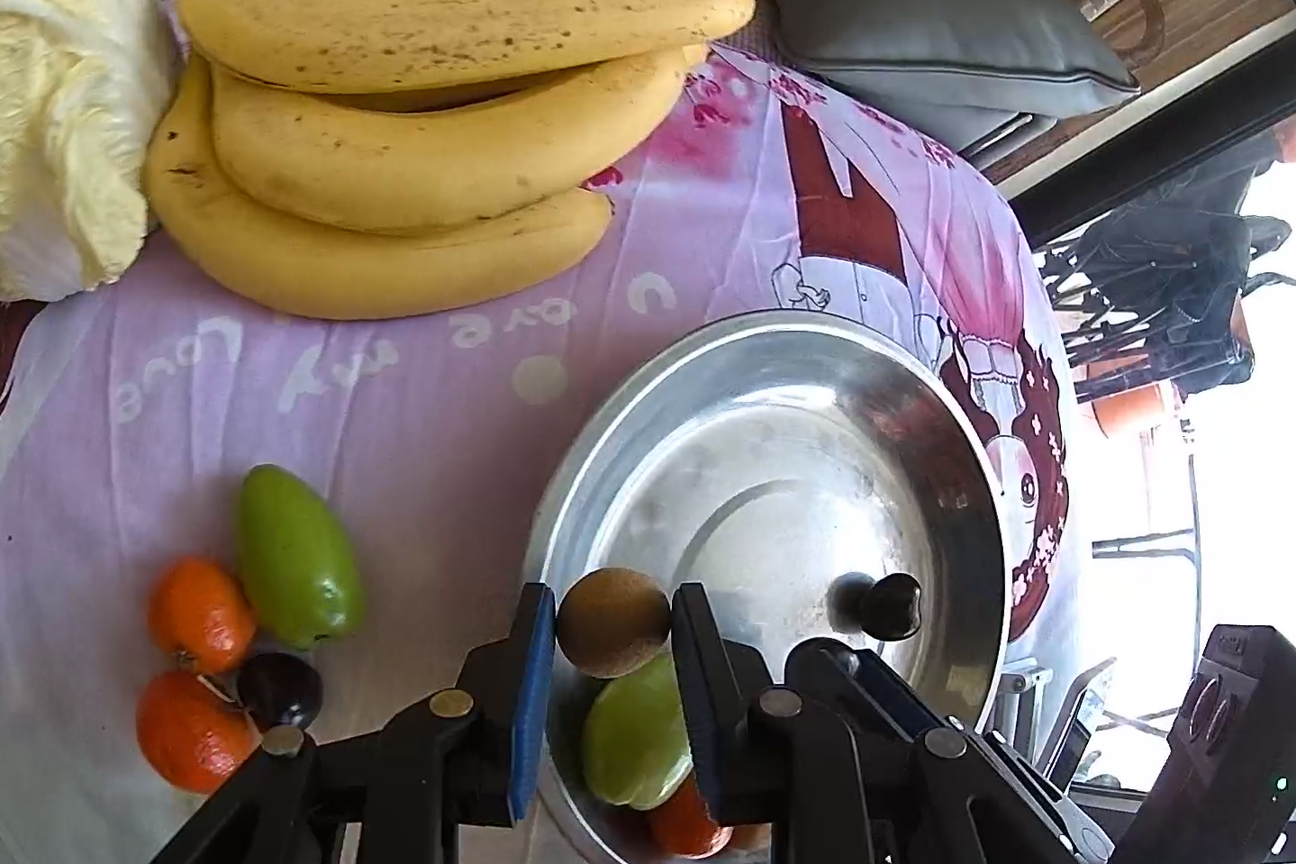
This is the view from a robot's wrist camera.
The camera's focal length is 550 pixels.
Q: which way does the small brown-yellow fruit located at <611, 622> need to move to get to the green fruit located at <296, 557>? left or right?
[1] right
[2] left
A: [2]
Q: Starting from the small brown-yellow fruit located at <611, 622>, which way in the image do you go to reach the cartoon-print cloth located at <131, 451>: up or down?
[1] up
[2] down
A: [1]
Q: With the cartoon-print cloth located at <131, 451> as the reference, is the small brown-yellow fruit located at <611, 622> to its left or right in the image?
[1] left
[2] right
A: [2]
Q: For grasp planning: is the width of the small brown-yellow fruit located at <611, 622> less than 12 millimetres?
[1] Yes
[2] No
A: [2]
